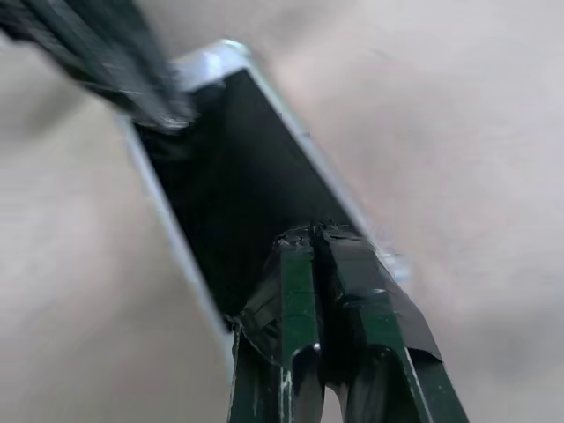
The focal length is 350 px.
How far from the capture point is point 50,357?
0.348ft

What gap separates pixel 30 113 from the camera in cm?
14.1

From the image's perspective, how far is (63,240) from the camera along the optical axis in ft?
0.393

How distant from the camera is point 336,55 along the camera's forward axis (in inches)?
5.26

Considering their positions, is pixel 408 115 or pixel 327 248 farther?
pixel 408 115

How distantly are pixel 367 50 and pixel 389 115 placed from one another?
1.21 inches

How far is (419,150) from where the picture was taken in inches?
4.55

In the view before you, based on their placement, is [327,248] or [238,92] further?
[238,92]

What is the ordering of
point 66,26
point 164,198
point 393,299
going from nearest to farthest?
point 393,299
point 66,26
point 164,198

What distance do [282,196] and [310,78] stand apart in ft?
0.162

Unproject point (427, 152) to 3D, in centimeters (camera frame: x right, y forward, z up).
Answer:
(5.0, 11.5, 2.0)

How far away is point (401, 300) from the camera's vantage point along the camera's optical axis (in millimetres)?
63

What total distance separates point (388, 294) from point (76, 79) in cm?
10.1

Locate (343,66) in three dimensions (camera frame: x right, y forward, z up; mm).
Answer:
(25, 131, 55)

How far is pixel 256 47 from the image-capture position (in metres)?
0.139

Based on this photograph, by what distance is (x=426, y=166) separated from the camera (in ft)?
0.371

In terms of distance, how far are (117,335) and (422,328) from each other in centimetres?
8.8

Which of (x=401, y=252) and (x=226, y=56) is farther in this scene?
(x=226, y=56)

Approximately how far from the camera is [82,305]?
0.363ft

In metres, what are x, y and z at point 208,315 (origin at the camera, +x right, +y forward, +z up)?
(-0.021, 0.103, -0.031)

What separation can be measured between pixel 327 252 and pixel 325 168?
4.8cm

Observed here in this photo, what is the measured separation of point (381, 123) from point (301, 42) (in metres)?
0.048

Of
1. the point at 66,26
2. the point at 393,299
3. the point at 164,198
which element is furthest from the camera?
the point at 164,198
